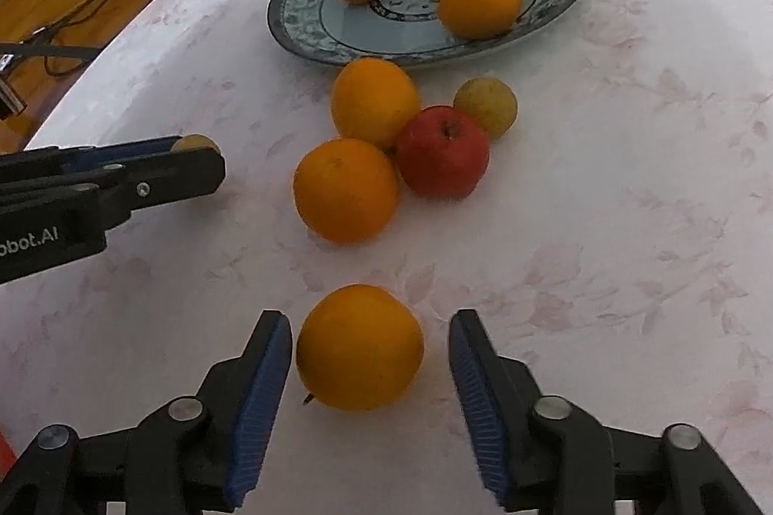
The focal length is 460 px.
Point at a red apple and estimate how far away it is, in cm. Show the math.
Location: (442, 150)
Opposite edges: (416, 192), (468, 114)
Apparent size = sqrt((468 - 416)^2 + (192 - 114)^2) = 94 px
True size: about 3.1 cm
Distance = focal length * true size / apparent size = 460 * 3.1 / 94 = 15.2 cm
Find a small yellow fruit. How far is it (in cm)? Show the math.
Location: (483, 99)
Opposite edges: (465, 82), (512, 123)
Apparent size = sqrt((512 - 465)^2 + (123 - 82)^2) = 62 px
True size: about 2.2 cm
Distance = focal length * true size / apparent size = 460 * 2.2 / 62 = 16.3 cm
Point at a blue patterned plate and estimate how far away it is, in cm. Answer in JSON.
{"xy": [315, 26], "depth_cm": 23.4}
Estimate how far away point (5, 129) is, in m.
0.37
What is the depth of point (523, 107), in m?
0.17
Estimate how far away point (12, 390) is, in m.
0.17
